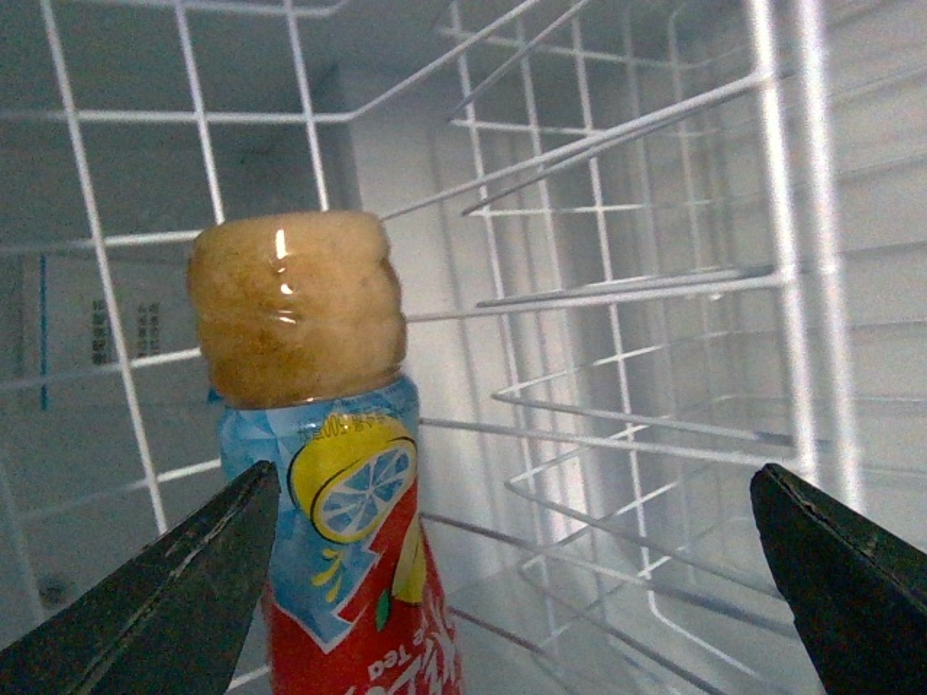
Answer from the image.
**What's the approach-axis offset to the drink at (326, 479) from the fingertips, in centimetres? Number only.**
3.5

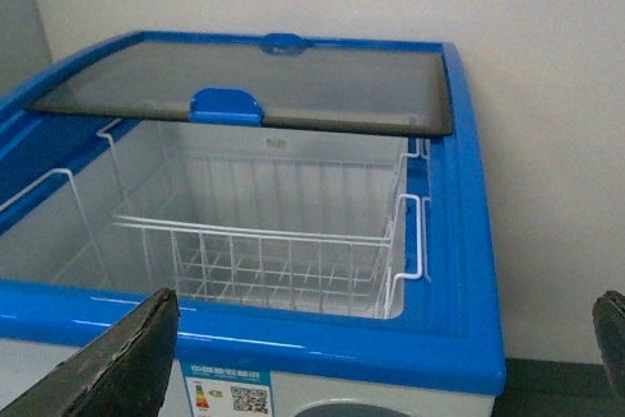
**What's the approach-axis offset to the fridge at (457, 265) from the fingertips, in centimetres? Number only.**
22.9

